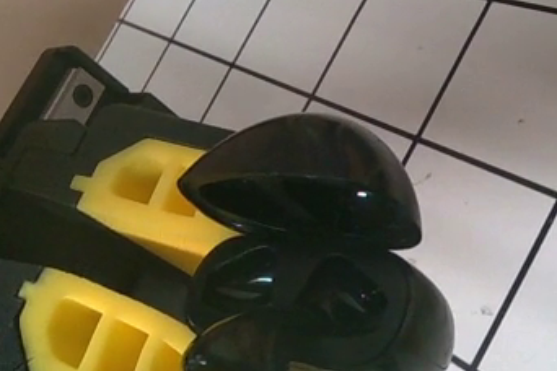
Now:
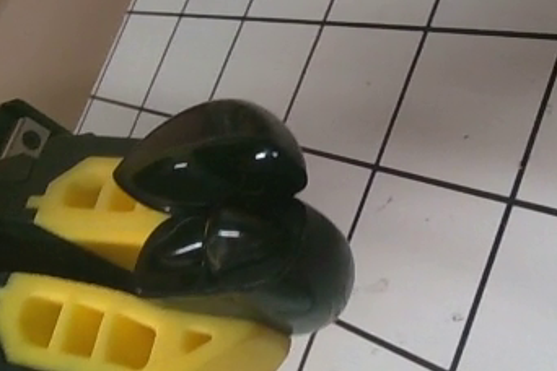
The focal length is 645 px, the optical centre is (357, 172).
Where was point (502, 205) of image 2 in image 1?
[551, 200]
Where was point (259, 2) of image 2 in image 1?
out of view
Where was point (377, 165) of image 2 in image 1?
[418, 136]
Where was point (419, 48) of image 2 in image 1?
[480, 17]
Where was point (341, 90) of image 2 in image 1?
[389, 51]
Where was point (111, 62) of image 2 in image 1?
out of view
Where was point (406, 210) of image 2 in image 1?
[445, 189]
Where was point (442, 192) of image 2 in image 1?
[486, 176]
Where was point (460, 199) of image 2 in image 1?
[505, 186]
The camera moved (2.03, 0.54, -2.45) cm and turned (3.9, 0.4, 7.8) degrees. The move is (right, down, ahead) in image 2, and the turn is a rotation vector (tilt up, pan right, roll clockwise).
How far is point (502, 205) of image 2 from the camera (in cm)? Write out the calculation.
Match in image 1: (551, 200)
Lens distortion: small
With the camera's turn undone = (551, 200) rotated by (-3.9, -0.4, -7.8) degrees = (552, 218)
Disparity in x = 552 − 502 = 50 px
Pixels from centre = 552 − 357 = 195 px
Depth = (focal length × move right − pixels from centre × move ahead) / disparity = (645 × 2.03 − 195 × (-2.45)) / 50 = (1309.35 − (-477.75)) / 50 = 1787.1 / 50 = 35.7 cm
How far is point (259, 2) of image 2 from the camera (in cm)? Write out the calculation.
Match in image 1: out of view, so can't triangulate
Depth by eye ≈ 55.8 cm
